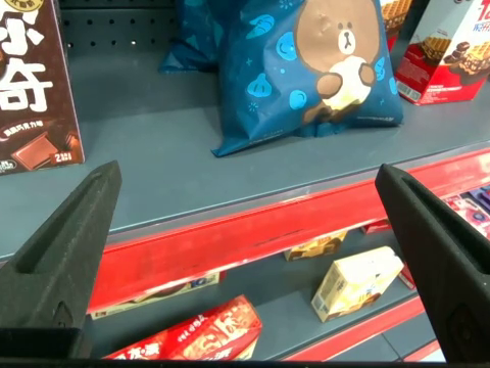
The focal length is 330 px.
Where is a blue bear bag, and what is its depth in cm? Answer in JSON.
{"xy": [308, 83], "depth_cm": 26.1}
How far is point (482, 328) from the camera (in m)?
0.070
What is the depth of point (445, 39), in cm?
33.8
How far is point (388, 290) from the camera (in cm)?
69.0
